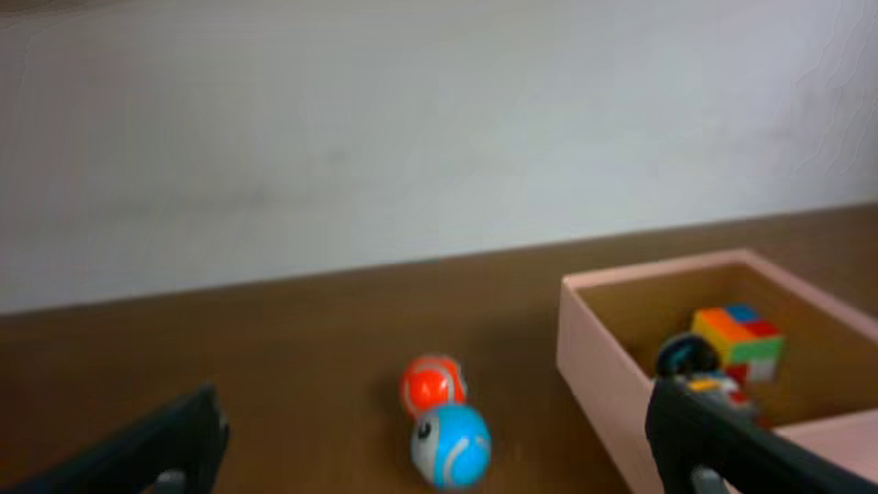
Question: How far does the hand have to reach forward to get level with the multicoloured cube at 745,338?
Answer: Approximately 24.1 centimeters

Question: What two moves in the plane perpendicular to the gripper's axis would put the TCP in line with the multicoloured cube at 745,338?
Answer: 26.7 centimeters right and 16.8 centimeters down

